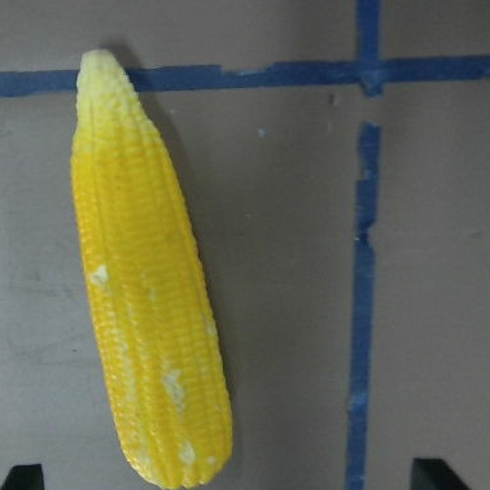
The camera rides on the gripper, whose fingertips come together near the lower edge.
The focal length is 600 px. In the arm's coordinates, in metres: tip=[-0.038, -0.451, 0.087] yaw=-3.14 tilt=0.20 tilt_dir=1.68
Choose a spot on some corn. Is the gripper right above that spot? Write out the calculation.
Corn: pixel (153, 323)
Spot straight below the gripper: (201, 334)
Error right in the image ≈ -0.020 m
Error up in the image ≈ 0.006 m
Image right, in the arm's axes = (cos(yaw), sin(yaw)) = (cos(-3.14), sin(-3.14)) = (-1.000, -0.002)
Image up, in the arm's axes = (-sin(yaw), cos(yaw)) = (0.002, -1.000)
Move = error right × image right + error up × image up = -0.020 × (-1.000, -0.002) + 0.006 × (0.002, -1.000) = (0.020, -0.006) m
Target = tip + move = (-0.038, -0.451) + (0.020, -0.006) = (-0.018, -0.457) m
Distance to move = √(0.020² + (-0.006)²) = 0.021 m
Lined up (within 0.02 m)? 0.021 ≥ 0.02, so no
